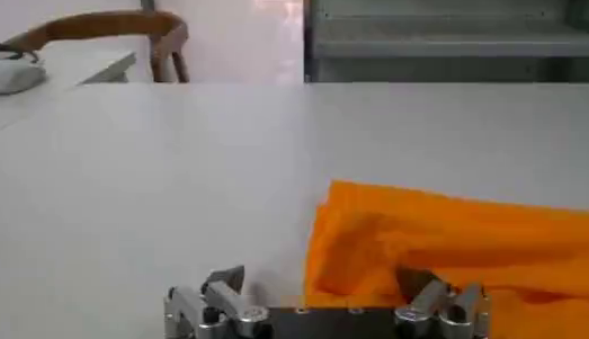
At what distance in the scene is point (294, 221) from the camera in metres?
0.290

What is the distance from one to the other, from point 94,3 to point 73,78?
1281mm

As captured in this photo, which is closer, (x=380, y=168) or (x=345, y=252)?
(x=345, y=252)

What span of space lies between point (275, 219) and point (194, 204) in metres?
0.072

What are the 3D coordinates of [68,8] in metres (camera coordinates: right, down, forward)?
(-1.006, -0.715, 1.679)

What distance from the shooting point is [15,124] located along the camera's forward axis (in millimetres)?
467

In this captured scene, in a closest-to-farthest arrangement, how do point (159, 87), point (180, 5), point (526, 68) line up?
point (159, 87) < point (526, 68) < point (180, 5)

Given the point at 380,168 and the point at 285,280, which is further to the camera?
the point at 380,168

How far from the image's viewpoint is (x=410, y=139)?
40.8 cm

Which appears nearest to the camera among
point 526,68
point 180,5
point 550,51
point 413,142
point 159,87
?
point 413,142

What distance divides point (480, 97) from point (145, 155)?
0.442 m

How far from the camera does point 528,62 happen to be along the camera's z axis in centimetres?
138.9

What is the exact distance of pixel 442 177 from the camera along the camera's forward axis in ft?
1.115

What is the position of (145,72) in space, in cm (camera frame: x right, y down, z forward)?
(-69.6, -45.3, 176.3)

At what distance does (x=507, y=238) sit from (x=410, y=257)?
66mm

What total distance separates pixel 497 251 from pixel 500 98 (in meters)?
0.348

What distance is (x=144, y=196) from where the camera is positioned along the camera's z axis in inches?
12.76

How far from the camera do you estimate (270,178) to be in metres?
0.346

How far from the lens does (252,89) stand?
559mm

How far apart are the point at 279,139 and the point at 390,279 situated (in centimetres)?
22.8

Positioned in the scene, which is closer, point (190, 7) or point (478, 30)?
point (478, 30)

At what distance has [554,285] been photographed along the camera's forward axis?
21.8 centimetres

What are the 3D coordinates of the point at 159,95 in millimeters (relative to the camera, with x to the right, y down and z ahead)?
(-195, -107, 544)
